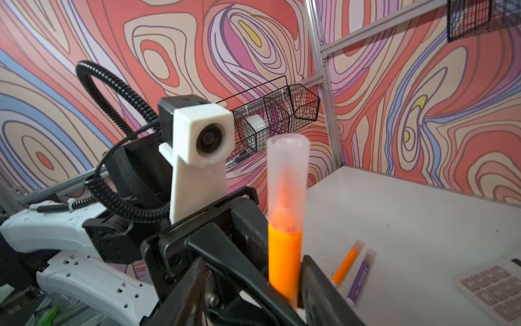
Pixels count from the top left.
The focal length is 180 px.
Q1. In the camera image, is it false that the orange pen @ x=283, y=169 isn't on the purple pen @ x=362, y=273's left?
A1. yes

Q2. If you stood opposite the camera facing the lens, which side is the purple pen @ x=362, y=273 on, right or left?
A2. left

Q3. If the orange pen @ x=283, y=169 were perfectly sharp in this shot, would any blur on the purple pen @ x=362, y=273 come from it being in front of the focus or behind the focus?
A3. behind the focus

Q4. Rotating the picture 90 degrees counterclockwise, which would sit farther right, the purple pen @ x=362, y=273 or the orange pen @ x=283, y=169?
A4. the purple pen

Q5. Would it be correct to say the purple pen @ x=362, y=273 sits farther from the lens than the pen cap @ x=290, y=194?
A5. yes

